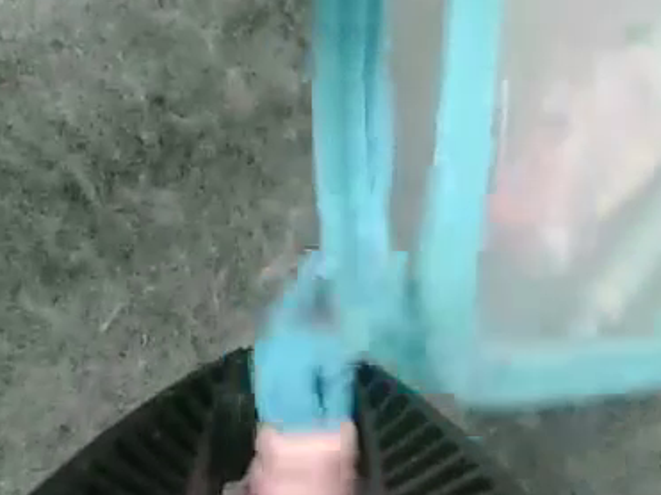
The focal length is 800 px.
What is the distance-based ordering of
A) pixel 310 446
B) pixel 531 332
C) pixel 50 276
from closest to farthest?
1. pixel 310 446
2. pixel 50 276
3. pixel 531 332

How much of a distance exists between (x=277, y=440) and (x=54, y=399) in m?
0.116

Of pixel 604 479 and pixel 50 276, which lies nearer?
pixel 50 276

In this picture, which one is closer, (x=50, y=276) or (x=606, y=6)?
(x=50, y=276)

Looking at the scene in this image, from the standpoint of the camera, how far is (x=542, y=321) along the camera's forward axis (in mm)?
243

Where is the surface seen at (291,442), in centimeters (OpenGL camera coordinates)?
(-0.6, -2.8, -11.7)

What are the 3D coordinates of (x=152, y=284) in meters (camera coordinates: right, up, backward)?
(-0.049, -0.010, -0.221)

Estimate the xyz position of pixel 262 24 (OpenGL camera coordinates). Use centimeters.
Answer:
(-2.0, 6.6, -23.6)

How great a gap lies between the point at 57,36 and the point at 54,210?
49mm

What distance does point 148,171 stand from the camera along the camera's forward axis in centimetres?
22.4

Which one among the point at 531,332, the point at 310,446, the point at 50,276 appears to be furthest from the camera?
the point at 531,332

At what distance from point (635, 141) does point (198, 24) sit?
141mm

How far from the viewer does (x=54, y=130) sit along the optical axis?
220 millimetres

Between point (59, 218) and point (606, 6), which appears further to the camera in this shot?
point (606, 6)

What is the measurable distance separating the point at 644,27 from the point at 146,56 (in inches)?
6.22

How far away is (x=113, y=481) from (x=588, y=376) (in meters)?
0.180

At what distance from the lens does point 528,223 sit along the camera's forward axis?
0.798 ft

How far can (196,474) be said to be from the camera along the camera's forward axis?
0.105 m

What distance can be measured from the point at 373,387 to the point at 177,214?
0.116 metres

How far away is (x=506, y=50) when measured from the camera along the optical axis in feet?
0.784

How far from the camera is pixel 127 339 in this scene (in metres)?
0.218

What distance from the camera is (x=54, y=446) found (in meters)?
0.211

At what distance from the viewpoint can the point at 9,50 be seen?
0.720 feet
